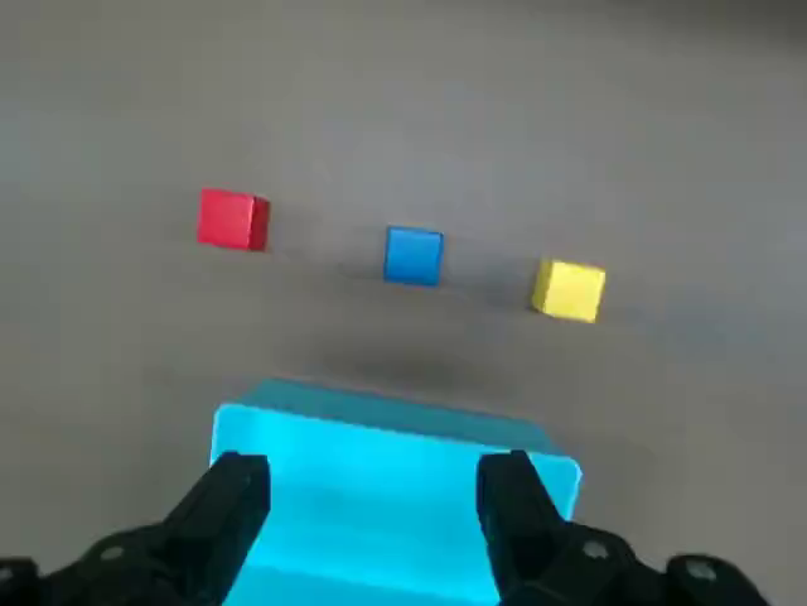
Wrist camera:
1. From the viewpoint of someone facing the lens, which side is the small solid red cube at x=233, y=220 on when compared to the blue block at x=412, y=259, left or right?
right
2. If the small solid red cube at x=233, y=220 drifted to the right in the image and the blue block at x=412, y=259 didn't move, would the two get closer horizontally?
yes
